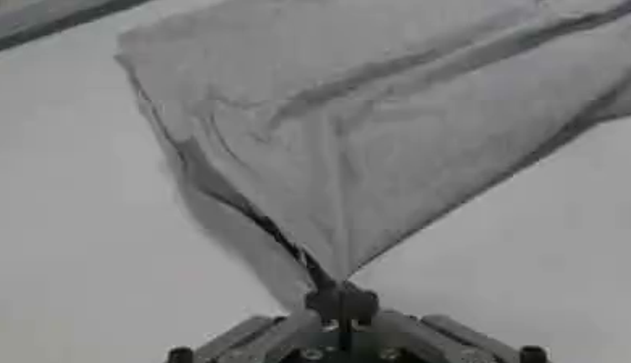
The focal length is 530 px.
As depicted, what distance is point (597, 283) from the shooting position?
0.214 metres

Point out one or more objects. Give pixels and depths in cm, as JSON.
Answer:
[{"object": "cloth", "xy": [438, 62], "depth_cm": 34.0}]

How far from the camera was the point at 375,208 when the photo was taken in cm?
26.2

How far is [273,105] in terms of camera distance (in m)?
0.329

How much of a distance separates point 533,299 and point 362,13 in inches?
11.54

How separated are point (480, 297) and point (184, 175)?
0.181 meters

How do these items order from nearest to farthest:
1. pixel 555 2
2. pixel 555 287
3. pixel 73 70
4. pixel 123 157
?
pixel 555 287
pixel 123 157
pixel 555 2
pixel 73 70

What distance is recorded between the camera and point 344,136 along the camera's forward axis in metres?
0.305

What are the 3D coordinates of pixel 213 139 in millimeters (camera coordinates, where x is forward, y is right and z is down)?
(308, -59, -24)

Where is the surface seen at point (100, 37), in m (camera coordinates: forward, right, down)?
(0.500, -0.205, -0.137)

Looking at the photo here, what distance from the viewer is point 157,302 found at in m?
0.246

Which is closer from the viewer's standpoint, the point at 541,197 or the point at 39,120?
the point at 541,197

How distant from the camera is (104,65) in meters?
0.453

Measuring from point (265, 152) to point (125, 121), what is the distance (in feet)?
0.435

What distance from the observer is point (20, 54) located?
50.3 cm

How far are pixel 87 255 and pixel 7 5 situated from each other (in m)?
0.772

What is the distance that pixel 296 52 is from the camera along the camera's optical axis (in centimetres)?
40.1

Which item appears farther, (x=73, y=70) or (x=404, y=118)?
(x=73, y=70)
